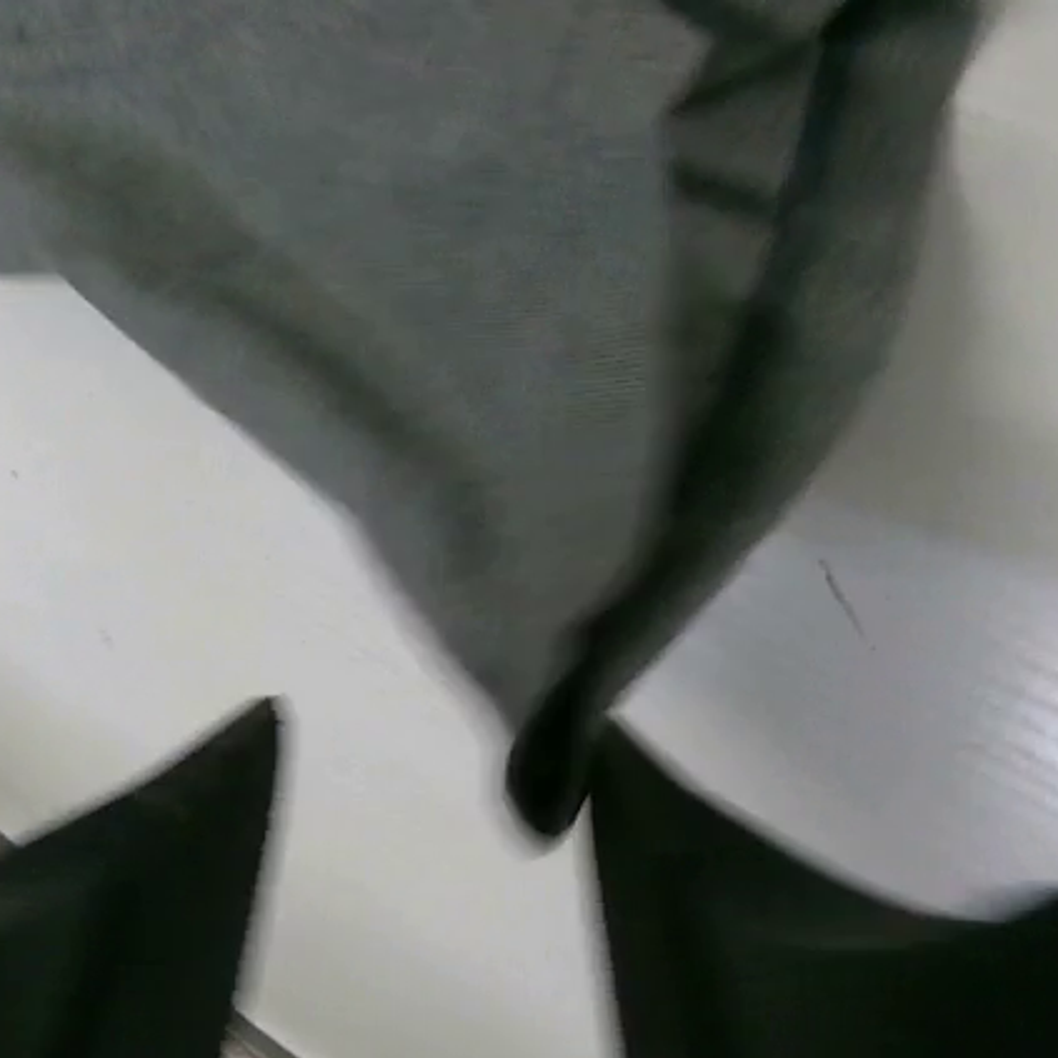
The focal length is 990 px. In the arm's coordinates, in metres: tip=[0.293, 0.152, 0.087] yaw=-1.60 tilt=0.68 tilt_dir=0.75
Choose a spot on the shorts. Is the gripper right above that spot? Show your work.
Shorts: at (646, 576)
Going straight down, the gripper lands at: (603, 575)
Error right in the picture ≈ 0.010 m
Error up in the picture ≈ 0.002 m
Picture right, in the arm's axes = (cos(yaw), sin(yaw)) = (cos(-1.60), sin(-1.60)) = (-0.029, -1.000)
Picture up, in the arm's axes = (-sin(yaw), cos(yaw)) = (1.000, -0.029)
Move = error right * picture right + error up * picture up = 0.010 * (-0.029, -1.000) + 0.002 * (1.000, -0.029) = (0.002, -0.010) m
Goal = tip + move = (0.293, 0.152) + (0.002, -0.010) = (0.295, 0.142) m
Length of the move = sqrt(0.002^2 + (-0.010)^2) = 0.010 m
Lined up (within 0.02 m)? 0.010 < 0.02, so yes
